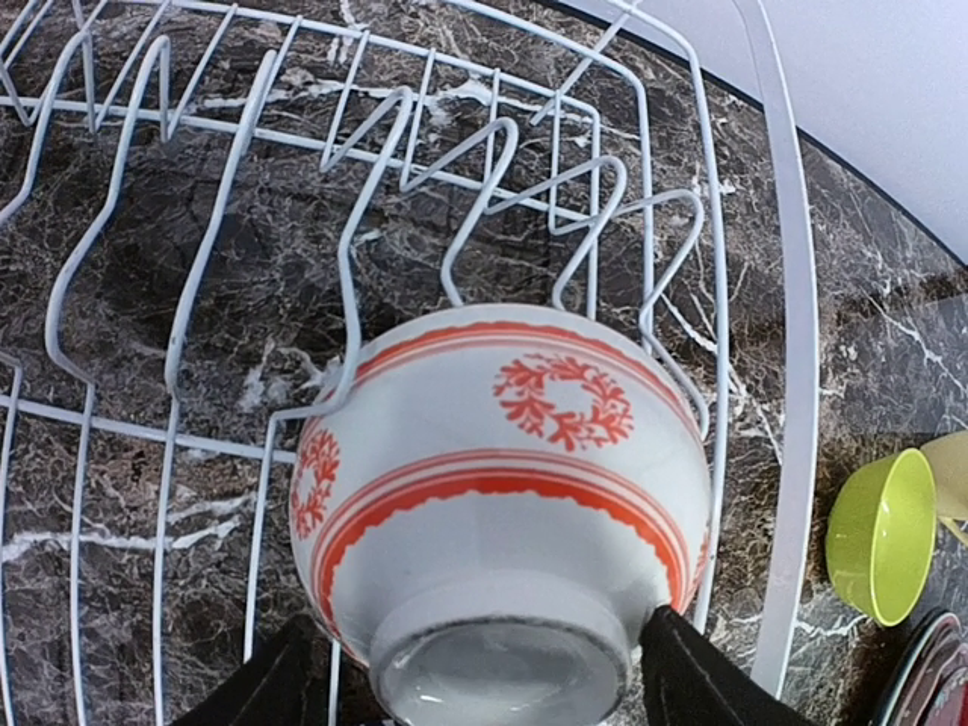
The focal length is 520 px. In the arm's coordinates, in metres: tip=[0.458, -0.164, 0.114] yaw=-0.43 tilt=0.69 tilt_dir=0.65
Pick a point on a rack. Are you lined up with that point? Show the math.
Rack: pixel (566, 212)
Where the gripper would land if it went straight down: (483, 639)
Gap right in the image ~ 0.080 m
Gap up in the image ~ 0.147 m
Image right, in the arm's axes = (cos(yaw), sin(yaw)) = (cos(-0.43), sin(-0.43)) = (0.909, -0.417)
Image up, in the arm's axes = (-sin(yaw), cos(yaw)) = (0.417, 0.909)
Move = gap right * image right + gap up * image up = 0.080 * (0.909, -0.417) + 0.147 * (0.417, 0.909) = (0.134, 0.100) m
Goal = tip + move = (0.458, -0.164) + (0.134, 0.100) = (0.592, -0.064) m
Distance to move = sqrt(0.134**2 + 0.100**2) = 0.167 m
Lined up (within 0.02 m)? 0.167 >= 0.02, so no
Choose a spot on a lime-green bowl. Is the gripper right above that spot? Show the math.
Lime-green bowl: pixel (862, 543)
Where the gripper would land if it went straight down: (483, 639)
Gap right in the image ~ 0.252 m
Gap up in the image ~ -0.025 m (as if seen from straight overhead; perspective puts the point's pixel above the landing spot)
Image right, in the arm's axes = (cos(yaw), sin(yaw)) = (cos(-0.43), sin(-0.43)) = (0.909, -0.417)
Image up, in the arm's axes = (-sin(yaw), cos(yaw)) = (0.417, 0.909)
Move = gap right * image right + gap up * image up = 0.252 * (0.909, -0.417) + (-0.025) * (0.417, 0.909) = (0.219, -0.128) m
Goal = tip + move = (0.458, -0.164) + (0.219, -0.128) = (0.677, -0.292) m
Distance to move = sqrt(0.219**2 + (-0.128)**2) = 0.254 m
Lined up (within 0.02 m)? 0.254 >= 0.02, so no
